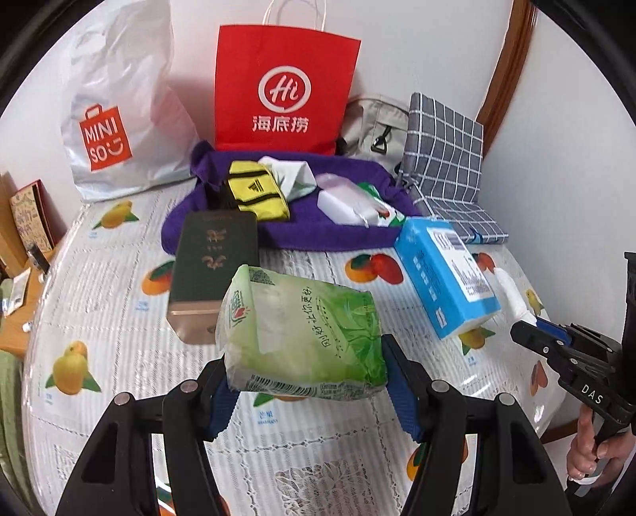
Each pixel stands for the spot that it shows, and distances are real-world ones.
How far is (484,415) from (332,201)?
0.314 m

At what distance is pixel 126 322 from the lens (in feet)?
0.651

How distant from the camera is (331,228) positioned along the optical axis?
28.8cm

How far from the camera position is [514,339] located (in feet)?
0.482

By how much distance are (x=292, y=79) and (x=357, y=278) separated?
12.81 inches

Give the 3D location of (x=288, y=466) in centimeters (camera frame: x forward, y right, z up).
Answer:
(15.6, -2.1, -15.7)

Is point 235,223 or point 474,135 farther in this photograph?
point 474,135

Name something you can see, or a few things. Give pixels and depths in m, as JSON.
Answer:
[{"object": "soft green plastic-wrapped tissue pack", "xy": [302, 337], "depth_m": 0.090}, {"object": "fruit-printed tablecloth", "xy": [119, 301], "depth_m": 0.209}, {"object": "dark green rectangular box", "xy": [210, 269], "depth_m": 0.188}]

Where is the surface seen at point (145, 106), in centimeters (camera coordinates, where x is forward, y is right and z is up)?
(20.0, -21.7, 21.8)

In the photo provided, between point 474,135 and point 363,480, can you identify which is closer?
point 363,480

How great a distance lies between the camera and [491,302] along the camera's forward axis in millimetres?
240

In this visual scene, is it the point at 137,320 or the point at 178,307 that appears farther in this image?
the point at 137,320

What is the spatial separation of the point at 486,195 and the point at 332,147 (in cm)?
53.4

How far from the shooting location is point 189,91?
0.334 m

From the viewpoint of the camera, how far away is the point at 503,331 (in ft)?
0.944

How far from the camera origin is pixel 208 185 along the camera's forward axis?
293mm

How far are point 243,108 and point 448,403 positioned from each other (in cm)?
43.4

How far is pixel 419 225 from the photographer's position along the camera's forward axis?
294 mm
